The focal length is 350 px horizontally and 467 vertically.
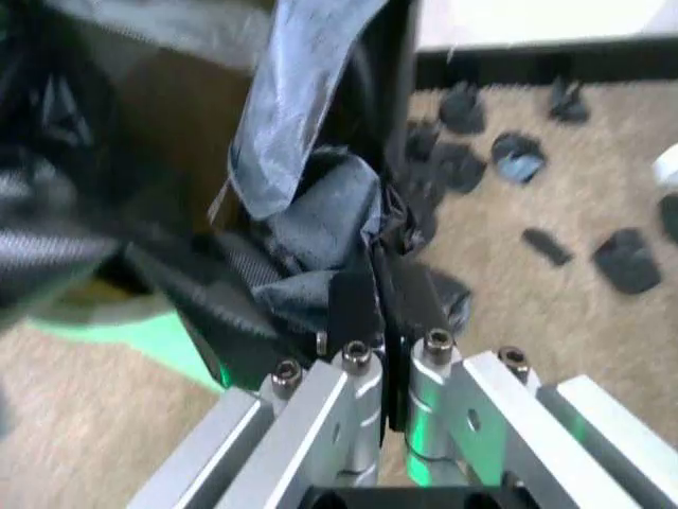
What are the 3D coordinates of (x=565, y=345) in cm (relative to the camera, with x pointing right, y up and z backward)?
(24.6, -7.2, -36.4)

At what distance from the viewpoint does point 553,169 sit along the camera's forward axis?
450 mm

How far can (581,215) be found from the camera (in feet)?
1.382

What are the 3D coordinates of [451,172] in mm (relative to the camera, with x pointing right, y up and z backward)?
(157, 85, -465)

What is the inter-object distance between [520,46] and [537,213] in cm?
18.2

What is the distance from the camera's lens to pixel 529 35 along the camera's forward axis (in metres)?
0.461

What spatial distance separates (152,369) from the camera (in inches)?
16.25

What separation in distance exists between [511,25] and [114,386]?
60.9cm

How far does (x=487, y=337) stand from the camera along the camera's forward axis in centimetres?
37.9

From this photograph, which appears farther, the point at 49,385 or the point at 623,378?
the point at 49,385

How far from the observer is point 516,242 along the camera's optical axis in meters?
0.419

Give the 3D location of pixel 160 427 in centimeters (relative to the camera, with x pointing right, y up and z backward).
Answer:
(-19.7, -14.5, -38.2)

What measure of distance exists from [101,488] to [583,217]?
1.977 feet

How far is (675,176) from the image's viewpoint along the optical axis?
41.3 centimetres

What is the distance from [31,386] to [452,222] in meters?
0.552

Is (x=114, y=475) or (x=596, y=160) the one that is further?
(x=596, y=160)

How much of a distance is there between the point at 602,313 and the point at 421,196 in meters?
0.224

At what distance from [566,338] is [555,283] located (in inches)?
1.98

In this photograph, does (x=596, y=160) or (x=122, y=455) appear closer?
(x=122, y=455)

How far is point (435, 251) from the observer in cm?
42.7

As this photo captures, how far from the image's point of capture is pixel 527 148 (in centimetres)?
45.7
